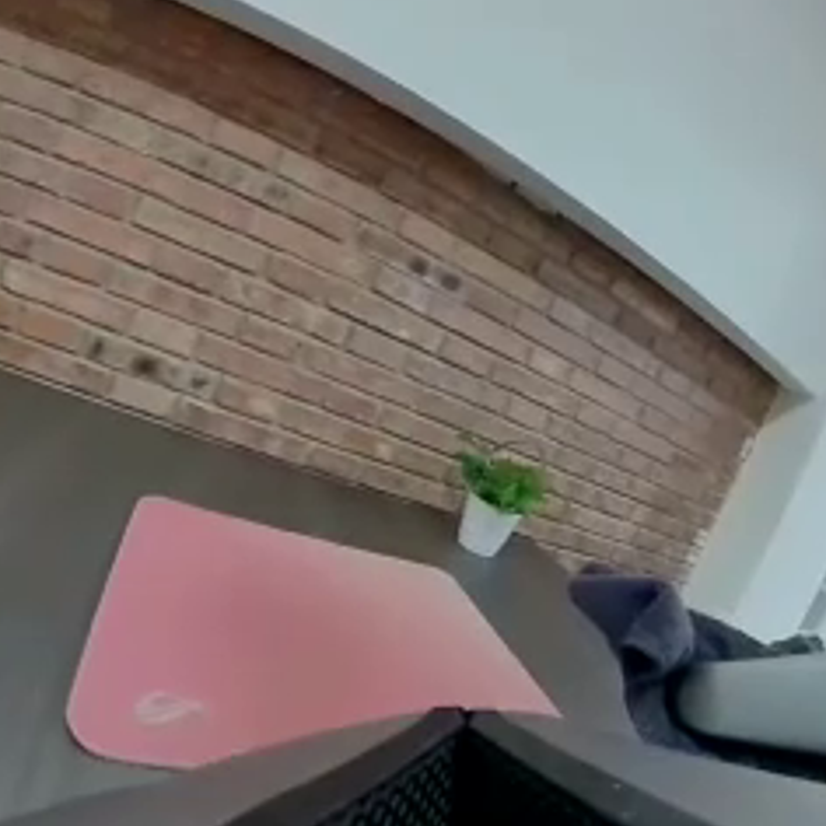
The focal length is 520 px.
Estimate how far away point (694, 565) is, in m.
1.521
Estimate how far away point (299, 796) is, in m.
0.070
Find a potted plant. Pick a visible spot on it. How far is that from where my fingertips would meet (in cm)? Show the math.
Where the fingertips would meet: pixel (497, 703), depth ≈ 11.0 cm
Potted plant: pixel (505, 491), depth ≈ 95.0 cm
Ahead = object depth − fingertip depth = 95.0 − 11.0 = 84.0 cm
Right of the fingertips ≈ 7.3 cm
Down from the fingertips ≈ 0.1 cm
Straight-line distance = √(ahead² + right² + down²) = √(84.0² + 7.3² + 0.1²) = 84.3 cm
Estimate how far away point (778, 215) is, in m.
1.071
